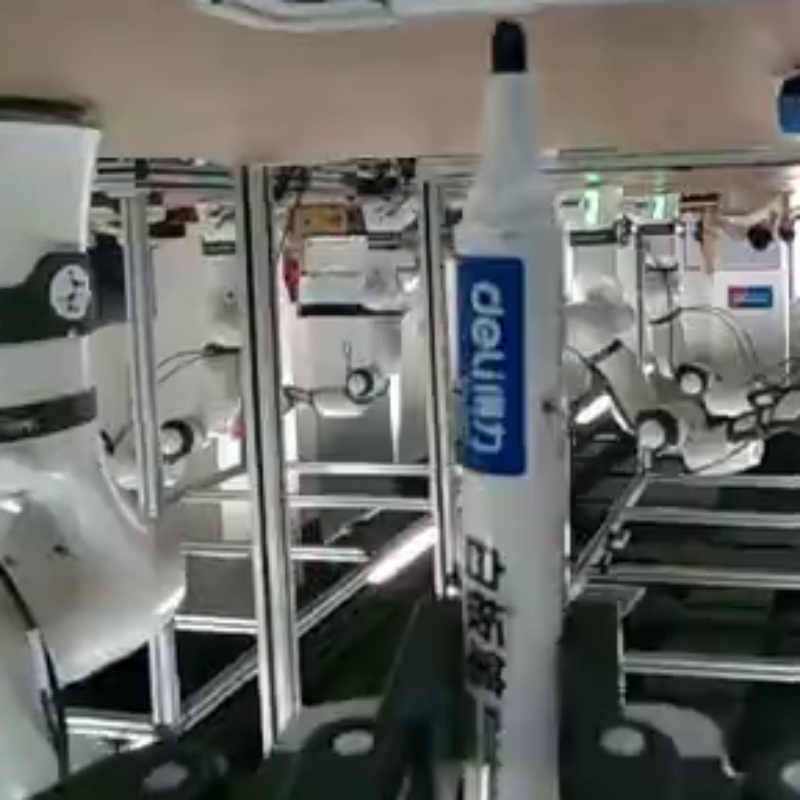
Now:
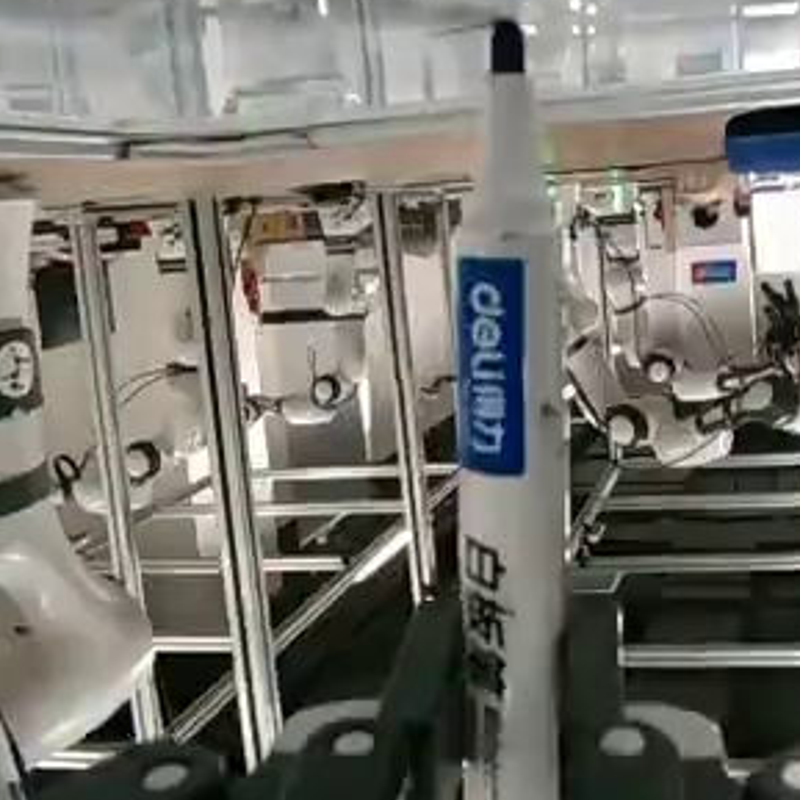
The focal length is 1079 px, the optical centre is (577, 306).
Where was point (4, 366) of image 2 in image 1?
[62, 287]
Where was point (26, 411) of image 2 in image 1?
[80, 334]
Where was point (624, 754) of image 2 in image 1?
on the gripper
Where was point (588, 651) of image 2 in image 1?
on the gripper
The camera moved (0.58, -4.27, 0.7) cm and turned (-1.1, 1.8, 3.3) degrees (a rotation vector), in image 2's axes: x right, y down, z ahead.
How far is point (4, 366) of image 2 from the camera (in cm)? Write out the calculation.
Same point in image 1: (62, 287)
Lens distortion: small
Without the rotation = (62, 287) rotated by (1.1, -1.8, -3.3) degrees = (19, 297)
Disparity in y = 297 - 366 = -69 px
Pixels from centre = 297 - 306 = -9 px
Depth = (focal length · move down - pixels from centre · move ahead) / disparity = (1079 · (-4.27) - (-9) · 0.7) / (-69) = (-4607.33 - (-6.3)) / (-69) = -4601.03 / (-69) = 66.7 cm
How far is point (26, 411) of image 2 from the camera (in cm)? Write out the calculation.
Same point in image 1: (80, 334)
Lens distortion: small
Without the rotation = (80, 334) rotated by (1.1, -1.8, -3.3) degrees = (40, 344)
Disparity in y = 344 - 411 = -67 px
Pixels from centre = 344 - 306 = 38 px
Depth = (focal length · move down - pixels from centre · move ahead) / disparity = (1079 · (-4.27) - 38 · 0.7) / (-67) = (-4607.33 - 26.6) / (-67) = -4633.93 / (-67) = 69.2 cm
